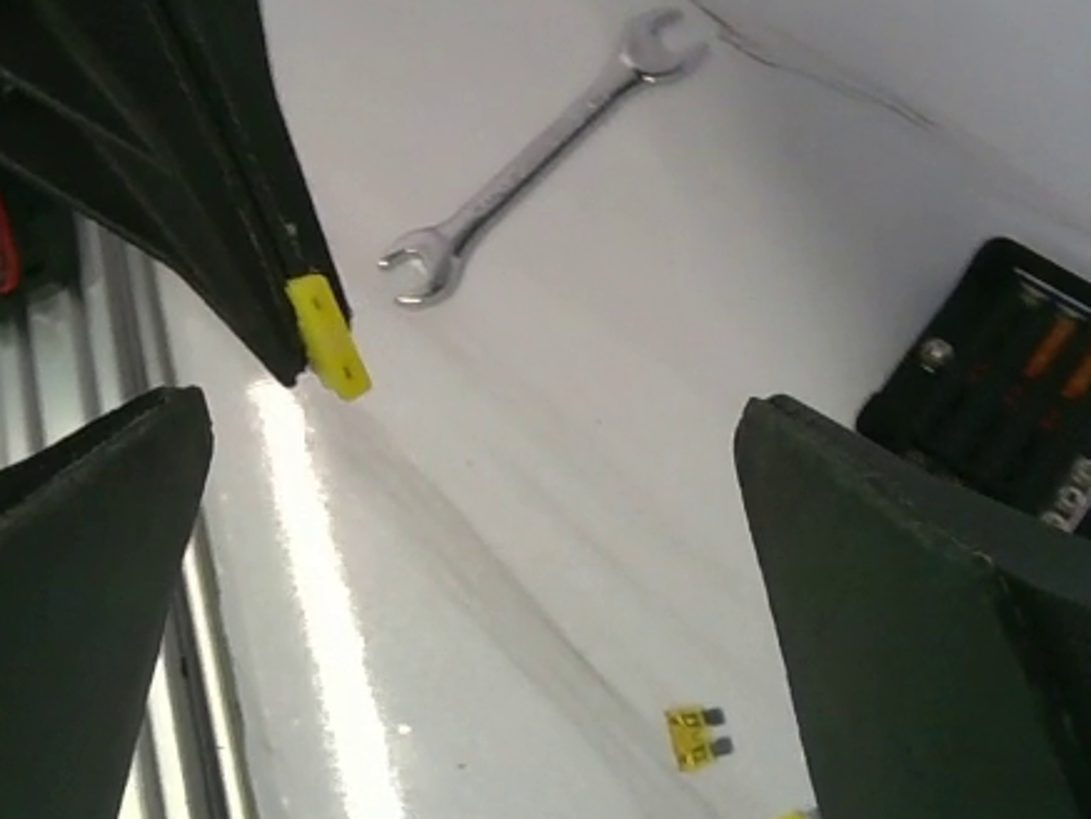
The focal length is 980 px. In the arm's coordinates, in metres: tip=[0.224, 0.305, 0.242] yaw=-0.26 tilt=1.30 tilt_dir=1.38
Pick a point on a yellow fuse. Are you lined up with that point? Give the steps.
Yellow fuse: pixel (325, 335)
Spot straight below the gripper: (626, 588)
Gap right in the picture ≈ -0.016 m
Gap up in the picture ≈ 0.009 m
Picture right, in the arm's axes = (cos(yaw), sin(yaw)) = (cos(-0.26), sin(-0.26)) = (0.966, -0.257)
Picture up, in the arm's axes = (-sin(yaw), cos(yaw)) = (0.257, 0.966)
Move = gap right × picture right + gap up × picture up = -0.016 × (0.966, -0.257) + 0.009 × (0.257, 0.966) = (-0.013, 0.013) m
New position = tip + move = (0.224, 0.305) + (-0.013, 0.013) = (0.211, 0.318) m
Length of the move = √((-0.013)² + 0.013²) = 0.018 m
Lined up (within 0.02 m)? 0.018 < 0.02, so yes
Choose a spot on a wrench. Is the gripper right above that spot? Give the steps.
Wrench: pixel (642, 61)
Spot straight below the gripper: (626, 588)
Gap right in the picture ≈ 0.020 m
Gap up in the picture ≈ 0.214 m
Picture right, in the arm's axes = (cos(yaw), sin(yaw)) = (cos(-0.26), sin(-0.26)) = (0.966, -0.257)
Picture up, in the arm's axes = (-sin(yaw), cos(yaw)) = (0.257, 0.966)
Move = gap right × picture right + gap up × picture up = 0.020 × (0.966, -0.257) + 0.214 × (0.257, 0.966) = (0.074, 0.202) m
New position = tip + move = (0.224, 0.305) + (0.074, 0.202) = (0.298, 0.507) m
Length of the move = √(0.074² + 0.202²) = 0.215 m
Lined up (within 0.02 m)? 0.215 ≥ 0.02, so no
